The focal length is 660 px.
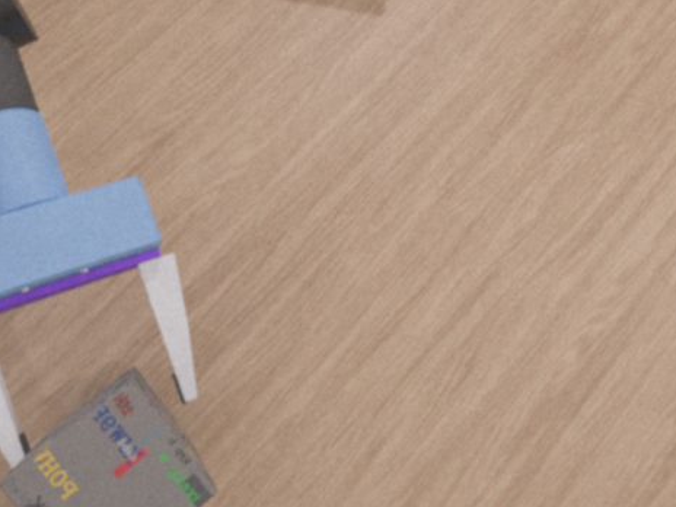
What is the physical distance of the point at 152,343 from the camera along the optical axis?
0.534 meters

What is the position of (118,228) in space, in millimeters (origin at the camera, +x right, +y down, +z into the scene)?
(-132, -15, 395)

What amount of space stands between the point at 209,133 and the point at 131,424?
0.321 meters

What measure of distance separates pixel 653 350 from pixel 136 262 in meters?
0.420

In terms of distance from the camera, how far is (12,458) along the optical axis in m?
0.384

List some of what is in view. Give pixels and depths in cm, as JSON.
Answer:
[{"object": "box", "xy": [109, 481], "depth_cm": 31.6}]

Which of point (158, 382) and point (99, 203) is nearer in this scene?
point (99, 203)

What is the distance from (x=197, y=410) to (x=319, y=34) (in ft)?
1.153

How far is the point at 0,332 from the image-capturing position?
529mm

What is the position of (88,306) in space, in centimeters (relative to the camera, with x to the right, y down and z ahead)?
(-20.3, 4.3, 53.8)

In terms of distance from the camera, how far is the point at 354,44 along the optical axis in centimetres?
61.1

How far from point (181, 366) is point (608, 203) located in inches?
15.51

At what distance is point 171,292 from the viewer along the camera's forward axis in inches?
16.45

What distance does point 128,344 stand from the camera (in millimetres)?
533

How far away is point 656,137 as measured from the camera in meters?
0.606

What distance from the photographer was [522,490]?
525 millimetres
